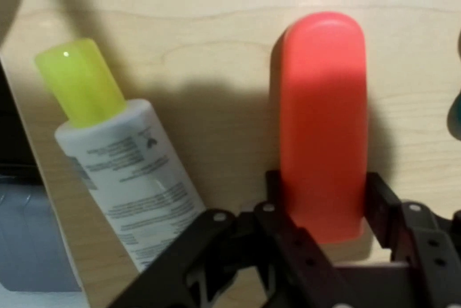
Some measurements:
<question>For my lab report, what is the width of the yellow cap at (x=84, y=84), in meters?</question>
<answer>Maybe 0.022 m.</answer>
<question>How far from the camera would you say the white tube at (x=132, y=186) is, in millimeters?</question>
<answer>Approximately 139 mm.</answer>
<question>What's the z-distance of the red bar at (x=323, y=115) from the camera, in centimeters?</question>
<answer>Its depth is about 14.1 cm.</answer>
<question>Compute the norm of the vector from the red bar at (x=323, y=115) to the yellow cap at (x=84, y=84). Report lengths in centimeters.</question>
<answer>Looks like 9.5 cm.</answer>
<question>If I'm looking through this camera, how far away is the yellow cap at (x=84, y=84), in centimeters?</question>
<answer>Around 12.2 cm.</answer>
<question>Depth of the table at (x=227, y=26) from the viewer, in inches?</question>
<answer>Roughly 5.5 in.</answer>
